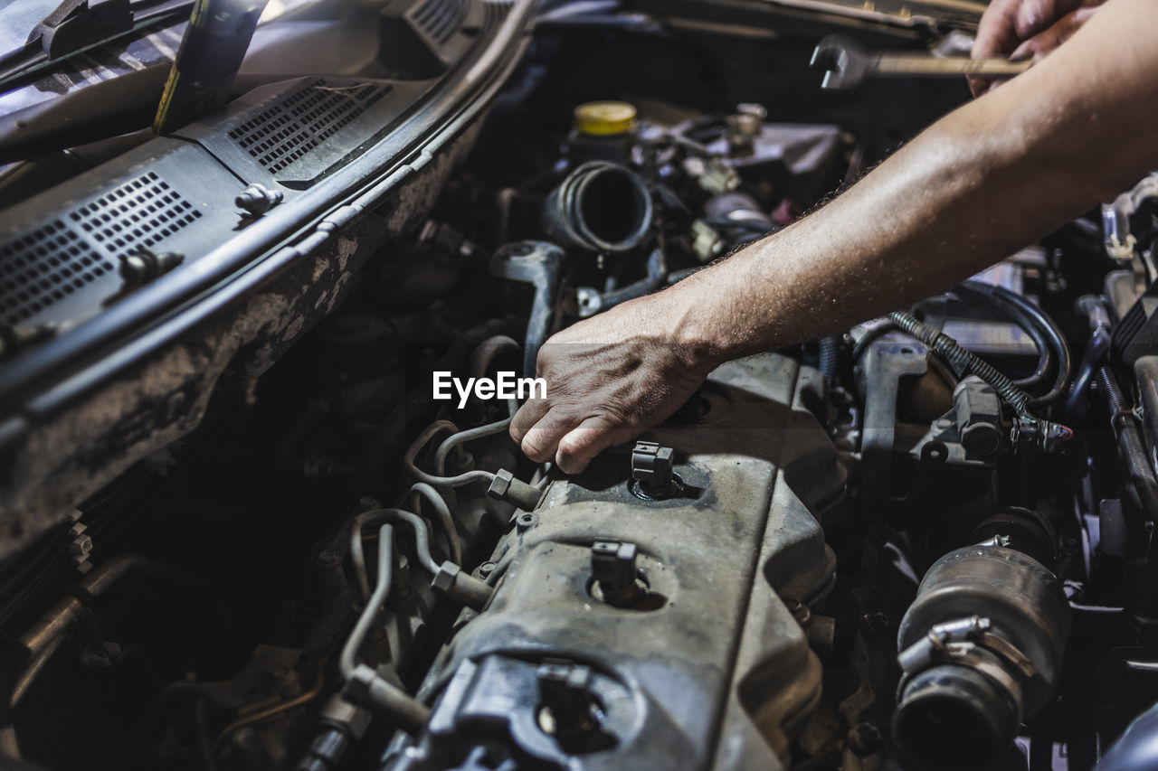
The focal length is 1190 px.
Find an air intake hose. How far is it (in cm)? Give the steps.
Location: (599, 209)
Endpoints: (543, 217), (651, 202)
Span in the image = √((651 − 543)² + (217 − 202)²) = 109 px
Real span ≈ 8.7 cm
Distance = focal length × real span ÷ span in the image = 1190 × 8.7 ÷ 109 = 95.0 cm
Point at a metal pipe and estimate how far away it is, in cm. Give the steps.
Location: (372, 602)
Endpoints: (346, 679), (393, 527)
Span in the image = √((393 − 346)² + (679 − 527)²) = 159 px
Real span ≈ 8.6 cm
Distance = focal length × real span ÷ span in the image = 1190 × 8.6 ÷ 159 = 64.4 cm
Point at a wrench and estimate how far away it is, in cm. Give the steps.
Location: (898, 65)
Endpoints: (811, 62), (1029, 67)
Span in the image = √((1029 − 811)² + (67 − 62)²) = 218 px
Real span ≈ 14.9 cm
Distance = focal length × real span ÷ span in the image = 1190 × 14.9 ÷ 218 = 81.3 cm
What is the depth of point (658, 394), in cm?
74.7
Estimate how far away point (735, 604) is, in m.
0.64
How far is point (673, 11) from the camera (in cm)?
129.4
